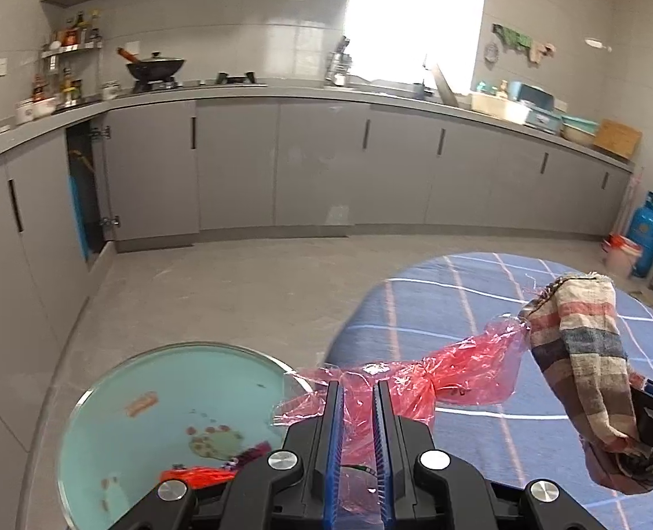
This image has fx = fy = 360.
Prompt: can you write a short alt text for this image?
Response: a gripper's view of a kitchen with a red plastic bag by a teal bin and a plaid cloth.

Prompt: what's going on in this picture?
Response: a gripper is reaching in front of a crumpled clear red plastic bag, with a round teal bin and a blue cloth-covered surface nearby, in a kitchen with grey cabinets.

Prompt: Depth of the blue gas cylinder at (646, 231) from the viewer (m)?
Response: approximately 1.87 m

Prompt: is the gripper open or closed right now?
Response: it's open

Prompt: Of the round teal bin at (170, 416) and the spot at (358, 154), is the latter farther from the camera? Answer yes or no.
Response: yes

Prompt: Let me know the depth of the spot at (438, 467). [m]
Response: approximately 0.07 m

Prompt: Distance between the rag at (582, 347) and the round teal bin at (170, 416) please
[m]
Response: approximately 0.37 m

